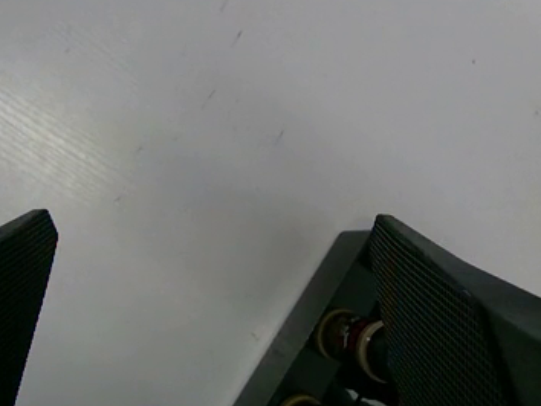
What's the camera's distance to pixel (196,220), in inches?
around 17.4 in
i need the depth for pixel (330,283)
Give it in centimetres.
around 43.7 cm
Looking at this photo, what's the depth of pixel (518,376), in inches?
around 3.0 in
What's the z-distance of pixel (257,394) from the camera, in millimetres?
around 424 mm
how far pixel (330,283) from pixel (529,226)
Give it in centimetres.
around 22.3 cm
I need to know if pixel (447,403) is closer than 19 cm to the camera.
yep
